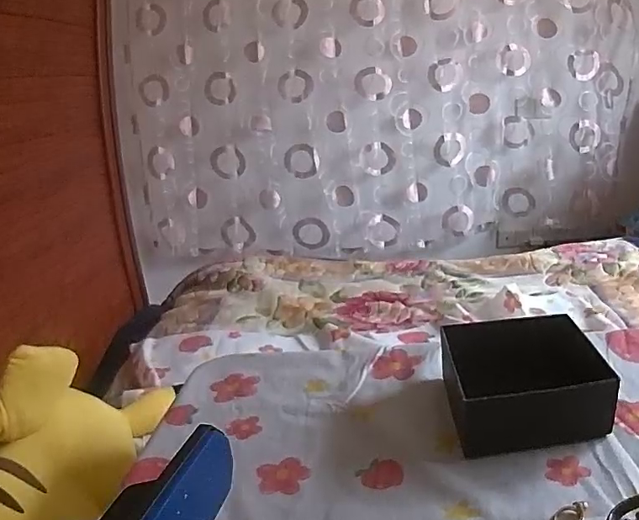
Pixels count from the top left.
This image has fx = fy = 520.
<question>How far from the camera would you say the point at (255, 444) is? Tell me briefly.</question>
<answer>It's roughly 0.43 m from the lens.</answer>
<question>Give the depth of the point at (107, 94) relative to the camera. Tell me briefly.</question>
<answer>Around 1.25 m.</answer>
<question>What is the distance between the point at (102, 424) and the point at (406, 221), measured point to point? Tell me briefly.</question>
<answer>Best guess: 1.79 m.</answer>
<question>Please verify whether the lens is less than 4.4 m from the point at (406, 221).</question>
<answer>yes</answer>
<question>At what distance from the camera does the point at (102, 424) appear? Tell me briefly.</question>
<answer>Maybe 0.67 m.</answer>
